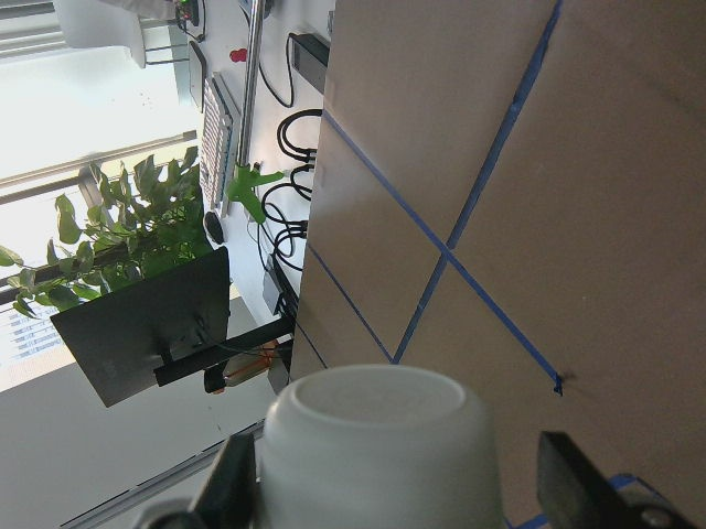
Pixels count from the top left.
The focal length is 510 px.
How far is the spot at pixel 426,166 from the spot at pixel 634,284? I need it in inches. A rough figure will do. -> Around 8 inches, point to point.
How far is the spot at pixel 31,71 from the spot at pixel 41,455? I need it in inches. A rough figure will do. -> Around 87 inches, point to point.
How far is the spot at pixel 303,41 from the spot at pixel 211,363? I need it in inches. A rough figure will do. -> Around 28 inches, point to point.
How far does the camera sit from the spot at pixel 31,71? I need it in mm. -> About 3038 millimeters from the camera.
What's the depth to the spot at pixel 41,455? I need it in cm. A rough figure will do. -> 222 centimeters.
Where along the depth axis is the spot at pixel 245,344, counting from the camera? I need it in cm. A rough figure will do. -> About 116 centimeters.
